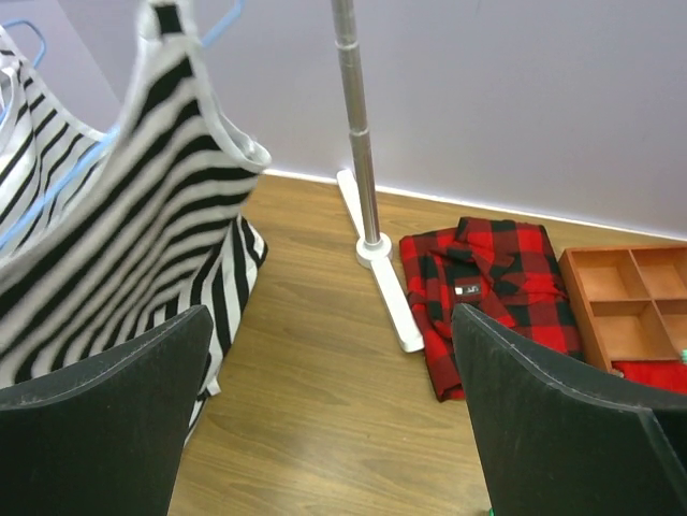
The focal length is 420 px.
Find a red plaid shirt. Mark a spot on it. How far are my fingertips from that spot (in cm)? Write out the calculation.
Where the fingertips would meet: pixel (329, 316), depth: about 14.9 cm
Red plaid shirt: pixel (497, 266), depth: about 62.9 cm
Ahead = object depth - fingertip depth = 62.9 - 14.9 = 48.0 cm
Right of the fingertips: about 23.2 cm
Down from the fingertips: about -1.1 cm
Distance = sqrt(ahead^2 + right^2 + down^2) = sqrt(48.0^2 + 23.2^2 + (-1.1)^2) = 53.3 cm
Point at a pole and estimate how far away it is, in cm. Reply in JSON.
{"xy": [345, 15], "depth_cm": 37.8}
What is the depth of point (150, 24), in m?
0.266
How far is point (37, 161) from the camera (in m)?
0.434
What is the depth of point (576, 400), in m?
0.068
